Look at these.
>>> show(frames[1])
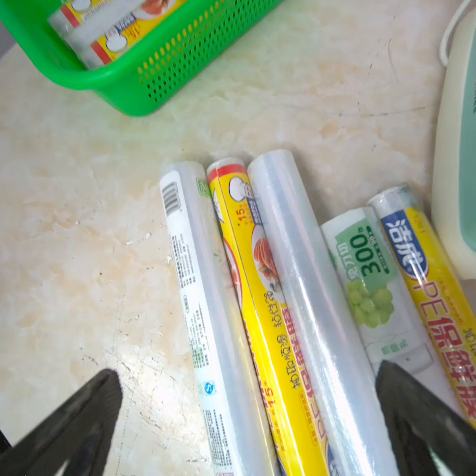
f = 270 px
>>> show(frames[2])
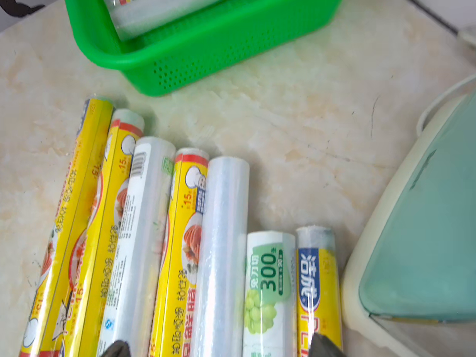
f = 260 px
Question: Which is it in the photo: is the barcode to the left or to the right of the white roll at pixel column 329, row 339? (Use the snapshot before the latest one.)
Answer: left

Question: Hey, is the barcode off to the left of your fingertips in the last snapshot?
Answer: yes

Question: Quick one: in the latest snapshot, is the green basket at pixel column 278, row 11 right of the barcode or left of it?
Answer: right

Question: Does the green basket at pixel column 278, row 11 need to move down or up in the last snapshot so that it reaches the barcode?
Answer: down

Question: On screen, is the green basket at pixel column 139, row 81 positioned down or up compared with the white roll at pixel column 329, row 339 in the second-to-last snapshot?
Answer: up

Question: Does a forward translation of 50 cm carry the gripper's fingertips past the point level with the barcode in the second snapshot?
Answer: yes

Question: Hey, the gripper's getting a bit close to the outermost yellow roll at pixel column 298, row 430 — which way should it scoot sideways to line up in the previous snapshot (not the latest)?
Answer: right

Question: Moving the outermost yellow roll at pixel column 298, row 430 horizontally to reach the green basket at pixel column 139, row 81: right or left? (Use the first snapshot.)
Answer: left

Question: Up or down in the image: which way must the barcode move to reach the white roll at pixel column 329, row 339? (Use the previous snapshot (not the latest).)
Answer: down

